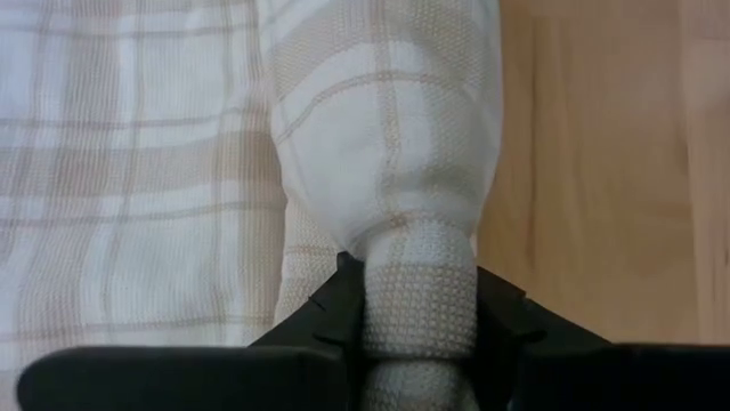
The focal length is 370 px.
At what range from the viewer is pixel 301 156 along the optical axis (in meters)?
0.107

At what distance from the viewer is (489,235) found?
151 mm

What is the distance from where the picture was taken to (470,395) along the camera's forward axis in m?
0.076

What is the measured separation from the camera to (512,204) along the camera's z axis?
15.3cm

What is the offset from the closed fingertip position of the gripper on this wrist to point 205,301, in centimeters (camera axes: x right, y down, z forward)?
(-6.9, 1.4, 2.5)

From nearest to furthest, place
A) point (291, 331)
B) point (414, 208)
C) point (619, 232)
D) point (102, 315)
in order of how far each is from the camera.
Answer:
point (291, 331) < point (414, 208) < point (102, 315) < point (619, 232)

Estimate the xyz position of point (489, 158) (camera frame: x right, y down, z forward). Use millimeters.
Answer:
(34, -14, 102)

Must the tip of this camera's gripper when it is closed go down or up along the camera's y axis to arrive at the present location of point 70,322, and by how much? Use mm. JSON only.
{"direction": "down", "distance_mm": 21}

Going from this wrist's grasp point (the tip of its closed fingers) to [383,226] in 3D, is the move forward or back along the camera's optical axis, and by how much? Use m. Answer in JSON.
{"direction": "back", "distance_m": 0.024}

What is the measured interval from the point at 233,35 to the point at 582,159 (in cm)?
15.6

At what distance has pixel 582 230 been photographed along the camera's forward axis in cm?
15.3

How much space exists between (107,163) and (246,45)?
7.4cm

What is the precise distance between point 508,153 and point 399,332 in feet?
0.361

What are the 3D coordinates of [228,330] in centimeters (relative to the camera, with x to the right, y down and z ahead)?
(-5.1, 4.4, 13.4)

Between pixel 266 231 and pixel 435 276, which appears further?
pixel 266 231

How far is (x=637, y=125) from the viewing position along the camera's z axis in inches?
6.30

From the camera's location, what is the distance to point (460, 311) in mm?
73

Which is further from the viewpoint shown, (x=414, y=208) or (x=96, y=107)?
(x=96, y=107)

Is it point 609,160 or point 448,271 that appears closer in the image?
point 448,271

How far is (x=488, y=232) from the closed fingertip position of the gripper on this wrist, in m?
0.058

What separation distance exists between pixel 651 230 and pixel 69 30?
0.258 m

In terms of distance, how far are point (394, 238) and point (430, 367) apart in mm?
27

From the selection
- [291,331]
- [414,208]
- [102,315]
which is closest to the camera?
[291,331]

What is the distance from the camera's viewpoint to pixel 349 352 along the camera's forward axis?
0.063 meters

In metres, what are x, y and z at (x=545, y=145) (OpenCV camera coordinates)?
(0.076, -0.028, 0.157)

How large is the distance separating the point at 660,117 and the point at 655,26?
0.043 meters

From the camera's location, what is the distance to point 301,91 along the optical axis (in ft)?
0.359
